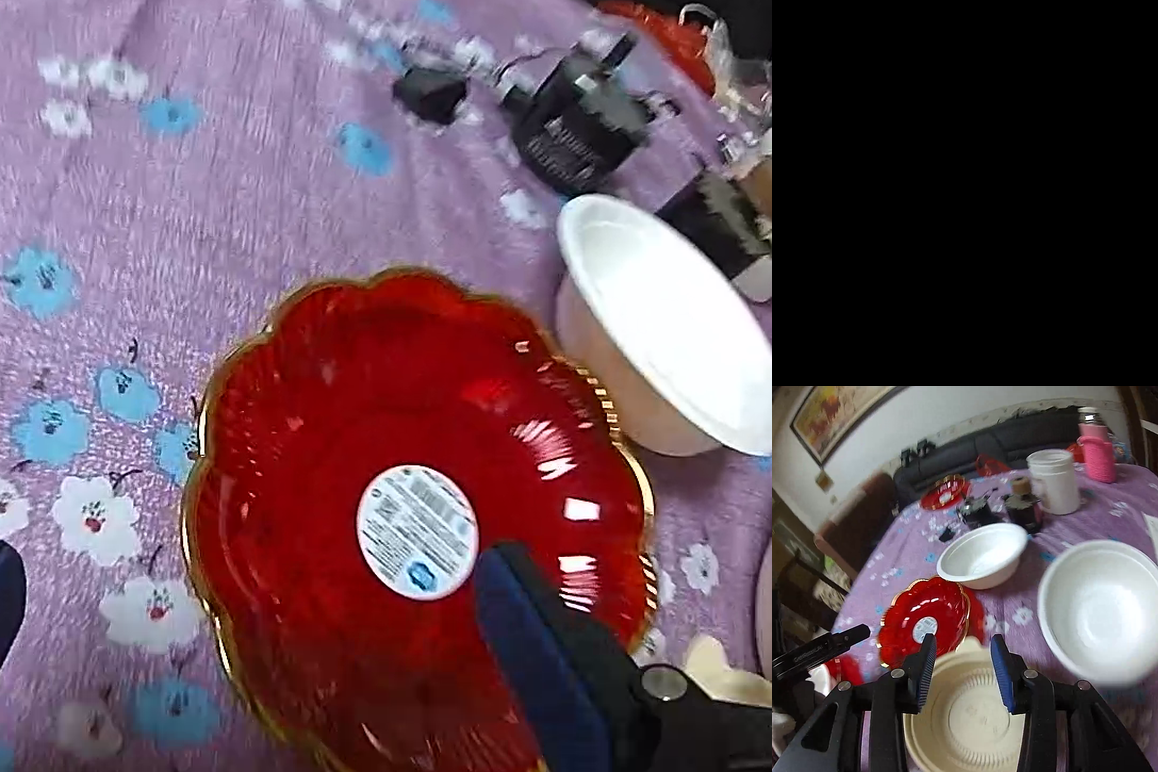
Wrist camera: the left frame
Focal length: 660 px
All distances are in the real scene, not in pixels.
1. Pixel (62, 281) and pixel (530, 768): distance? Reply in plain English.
The vector from pixel (62, 281) to pixel (530, 768) has a length of 20.4 cm.
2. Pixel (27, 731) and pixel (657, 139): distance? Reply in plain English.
The vector from pixel (27, 731) to pixel (657, 139) has a length of 47.5 cm.
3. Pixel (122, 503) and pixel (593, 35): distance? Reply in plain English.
The vector from pixel (122, 503) to pixel (593, 35) has a length of 47.3 cm.
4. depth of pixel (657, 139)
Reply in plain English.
In camera coordinates, pixel (657, 139) has a depth of 41.2 cm.
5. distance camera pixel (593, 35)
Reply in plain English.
From the lens, pixel (593, 35) is about 44.1 cm away.
